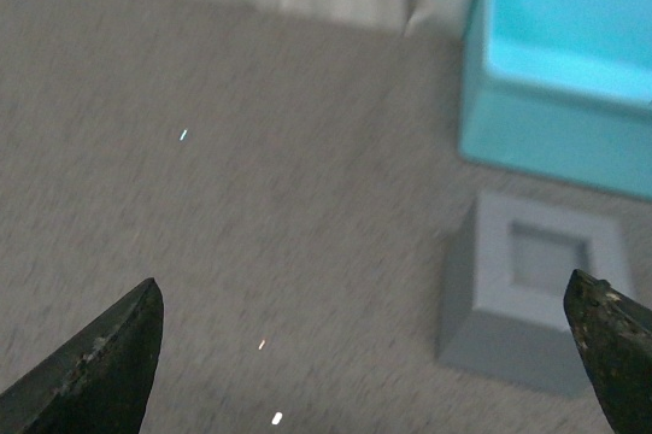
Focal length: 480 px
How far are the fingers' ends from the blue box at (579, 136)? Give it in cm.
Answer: 36.4
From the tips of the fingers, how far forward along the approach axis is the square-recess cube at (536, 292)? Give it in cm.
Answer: 13.6
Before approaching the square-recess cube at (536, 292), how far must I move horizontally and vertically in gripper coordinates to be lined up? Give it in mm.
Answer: right 120, then down 118
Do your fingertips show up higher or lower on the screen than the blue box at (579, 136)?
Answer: lower
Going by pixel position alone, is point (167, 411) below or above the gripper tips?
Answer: below
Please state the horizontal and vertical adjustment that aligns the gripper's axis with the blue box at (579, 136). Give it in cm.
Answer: right 20.8, then down 8.2
